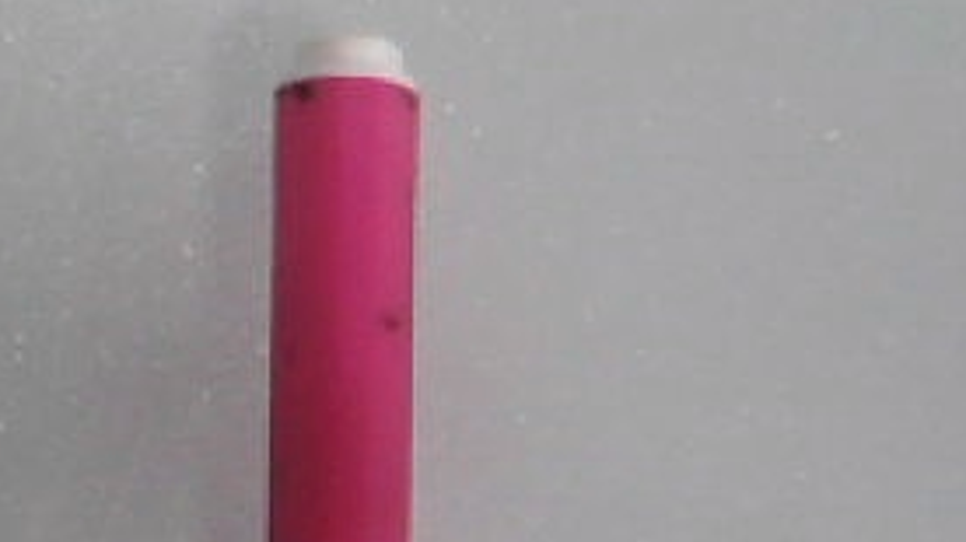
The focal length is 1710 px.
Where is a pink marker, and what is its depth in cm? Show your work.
Position in the image: (344, 155)
Edges: (272, 503), (408, 506)
Span in pixels = √((408 - 272)² + (506 - 503)²) = 136 px
Physical span ≈ 1.4 cm
Distance from the camera = focal length × physical span / span in pixels = 1710 × 1.4 / 136 = 17.6 cm
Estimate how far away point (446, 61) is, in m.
0.195
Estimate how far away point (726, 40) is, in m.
0.199
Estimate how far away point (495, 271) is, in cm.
19.5
